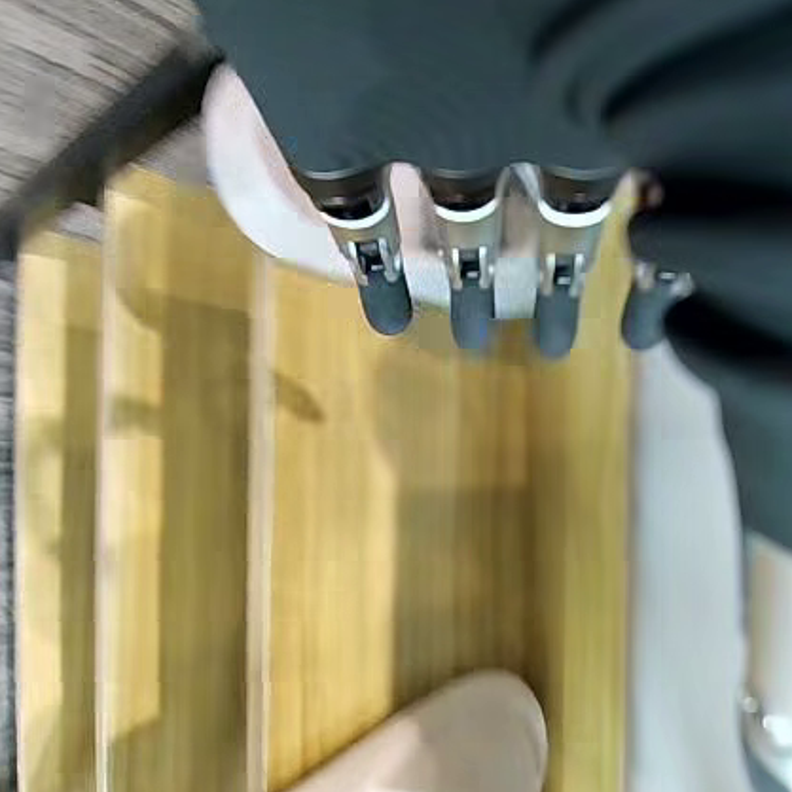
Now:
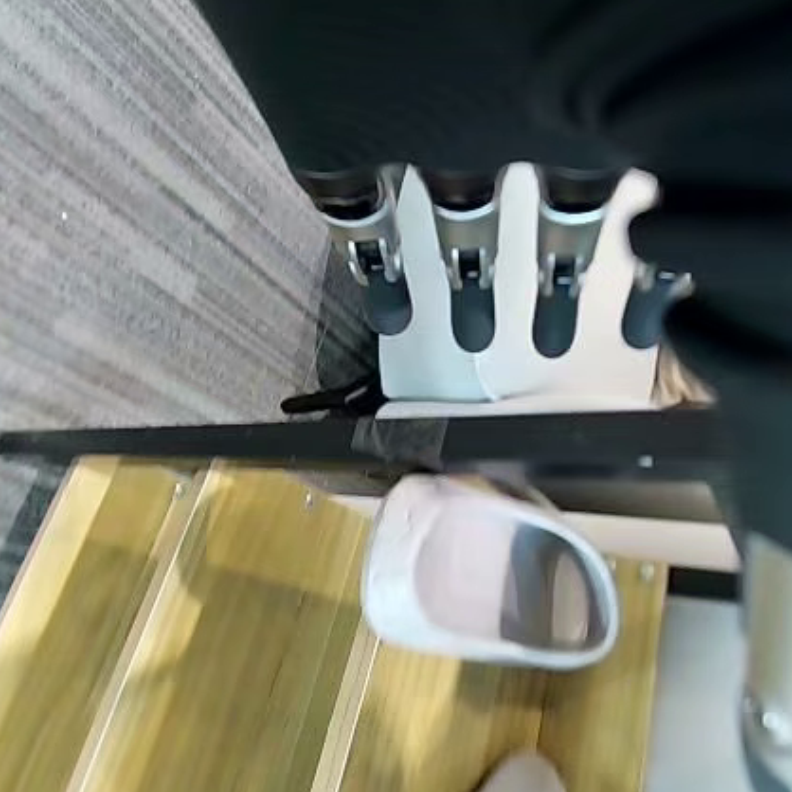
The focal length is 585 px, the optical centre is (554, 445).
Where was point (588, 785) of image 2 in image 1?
[583, 438]
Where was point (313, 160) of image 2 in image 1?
on the gripper
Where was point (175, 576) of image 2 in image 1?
[118, 307]
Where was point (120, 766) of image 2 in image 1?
[138, 483]
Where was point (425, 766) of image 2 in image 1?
[385, 413]
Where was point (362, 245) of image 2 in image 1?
on the gripper
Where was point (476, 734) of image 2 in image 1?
[444, 392]
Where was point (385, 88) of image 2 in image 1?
on the gripper
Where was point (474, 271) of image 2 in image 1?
on the gripper
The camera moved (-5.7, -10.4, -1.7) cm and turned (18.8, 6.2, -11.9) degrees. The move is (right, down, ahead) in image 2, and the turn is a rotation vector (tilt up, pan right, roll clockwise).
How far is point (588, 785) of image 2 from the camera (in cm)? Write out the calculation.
Match in image 1: (583, 438)
Lens distortion: small
Without the rotation = (583, 438) rotated by (-18.8, -6.2, 11.9) degrees = (499, 635)
Disparity in y = 635 − 785 = -150 px
Pixels from centre = 635 − 445 = 190 px
Depth = (focal length × move down − pixels from centre × move ahead) ÷ disparity = (585 × (-10.4) − 190 × (-1.7)) ÷ (-150) = (-6084 − (-323)) ÷ (-150) = -5761 ÷ (-150) = 38.4 cm
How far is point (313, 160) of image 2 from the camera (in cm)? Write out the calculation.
Match in image 1: it moves with the camera, so can't triangulate
Depth ≈ 8.2 cm
